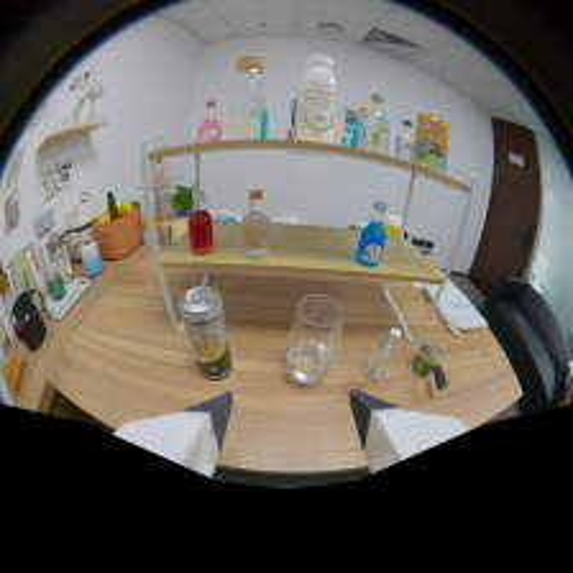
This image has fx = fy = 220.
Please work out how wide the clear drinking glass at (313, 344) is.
roughly 62 millimeters
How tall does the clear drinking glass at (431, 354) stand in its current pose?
roughly 56 millimeters
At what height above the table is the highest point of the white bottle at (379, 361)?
roughly 99 millimeters
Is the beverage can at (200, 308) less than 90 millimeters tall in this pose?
no
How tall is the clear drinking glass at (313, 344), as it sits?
roughly 136 millimeters
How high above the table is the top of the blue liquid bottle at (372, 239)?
roughly 253 millimeters
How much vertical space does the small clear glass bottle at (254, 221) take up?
roughly 250 millimeters
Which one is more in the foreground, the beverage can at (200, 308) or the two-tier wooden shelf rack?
the beverage can
